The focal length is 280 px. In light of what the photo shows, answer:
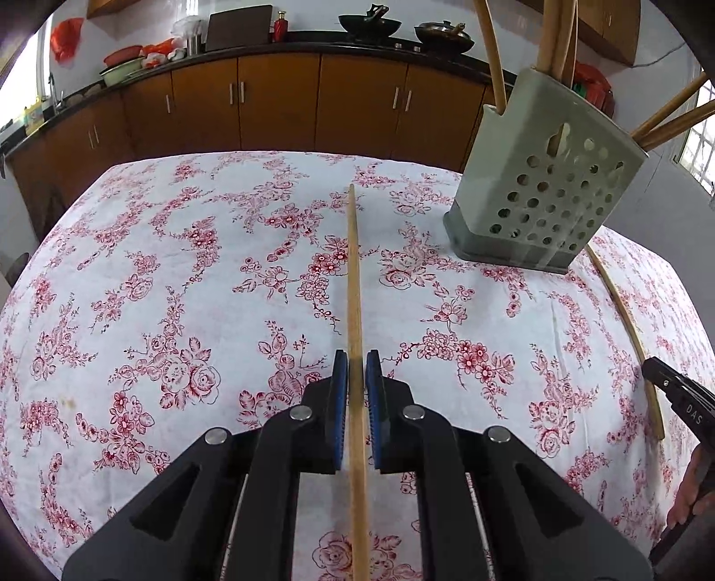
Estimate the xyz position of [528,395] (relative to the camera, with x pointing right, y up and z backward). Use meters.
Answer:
(0.099, -0.061, -0.128)

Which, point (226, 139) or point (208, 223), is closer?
point (208, 223)

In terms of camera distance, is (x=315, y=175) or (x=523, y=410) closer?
(x=523, y=410)

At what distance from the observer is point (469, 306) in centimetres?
16.5

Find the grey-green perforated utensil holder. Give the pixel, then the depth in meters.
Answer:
(541, 188), 0.143 meters

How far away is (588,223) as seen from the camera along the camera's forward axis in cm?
16.0

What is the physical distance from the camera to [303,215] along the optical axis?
0.654 ft

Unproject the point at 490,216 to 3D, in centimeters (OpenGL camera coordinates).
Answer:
(9.0, 5.0, -16.6)

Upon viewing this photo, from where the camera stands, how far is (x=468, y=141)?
45.49 inches

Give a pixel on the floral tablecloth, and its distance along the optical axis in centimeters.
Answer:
(157, 268), 15.1 centimeters

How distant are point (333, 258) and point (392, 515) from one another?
148mm

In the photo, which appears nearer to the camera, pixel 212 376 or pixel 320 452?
pixel 320 452

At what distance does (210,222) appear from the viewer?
0.19m

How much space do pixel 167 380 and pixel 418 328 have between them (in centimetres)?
13.8

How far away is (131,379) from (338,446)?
119 millimetres

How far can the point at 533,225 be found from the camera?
167 millimetres

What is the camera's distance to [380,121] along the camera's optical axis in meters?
1.11

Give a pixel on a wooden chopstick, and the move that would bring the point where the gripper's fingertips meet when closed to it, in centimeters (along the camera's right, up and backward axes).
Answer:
(354, 286), offset (-0.1, 3.7, -3.0)

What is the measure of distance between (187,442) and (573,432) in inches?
8.26

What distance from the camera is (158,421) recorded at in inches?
3.73
